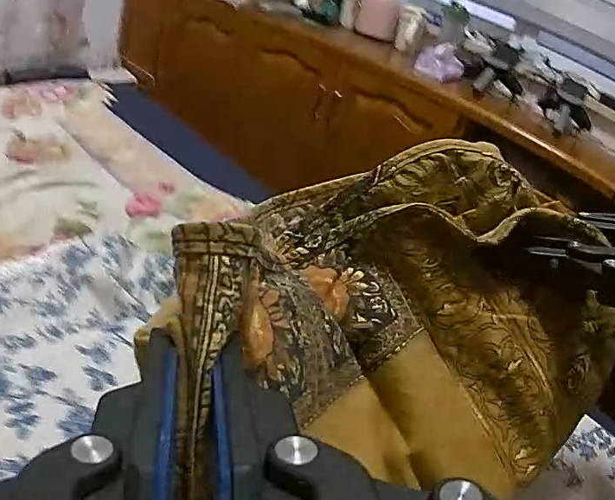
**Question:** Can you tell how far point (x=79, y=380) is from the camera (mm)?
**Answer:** ~281 mm

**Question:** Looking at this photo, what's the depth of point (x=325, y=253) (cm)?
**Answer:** ~18 cm

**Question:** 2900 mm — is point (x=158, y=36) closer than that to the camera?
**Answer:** Yes

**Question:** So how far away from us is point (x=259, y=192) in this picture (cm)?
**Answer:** ~112 cm

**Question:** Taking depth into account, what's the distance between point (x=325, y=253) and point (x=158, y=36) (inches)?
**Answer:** ~80 in

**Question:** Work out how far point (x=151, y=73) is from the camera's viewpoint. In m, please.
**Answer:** ~2.03 m

